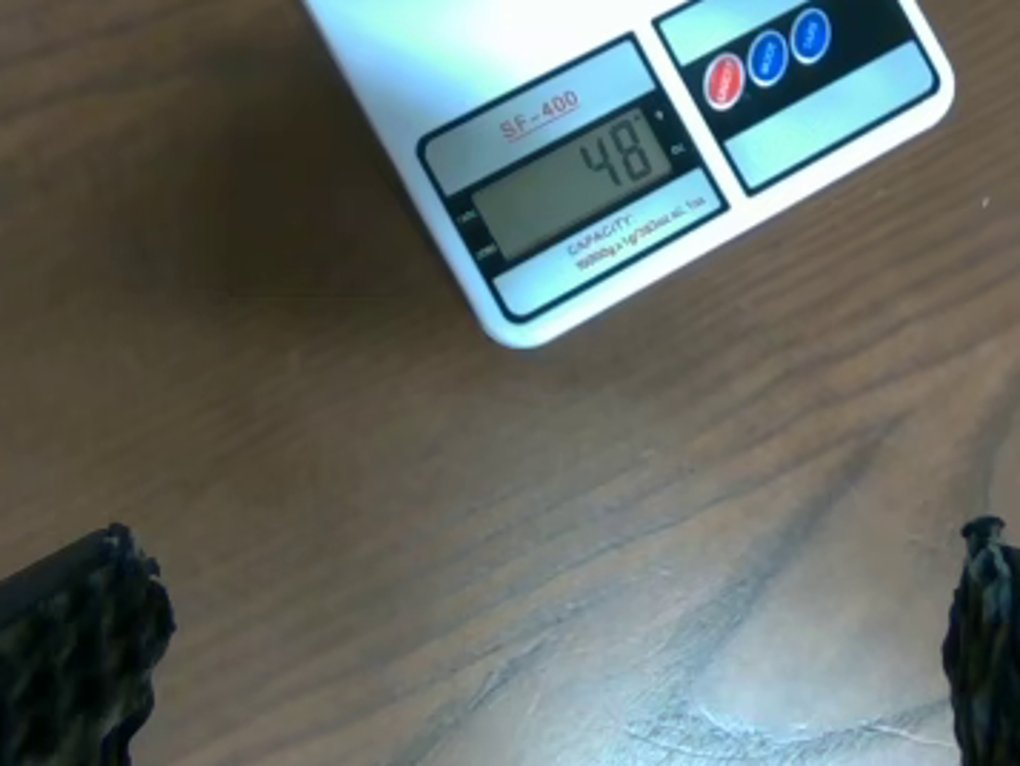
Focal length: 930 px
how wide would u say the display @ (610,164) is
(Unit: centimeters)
2.0
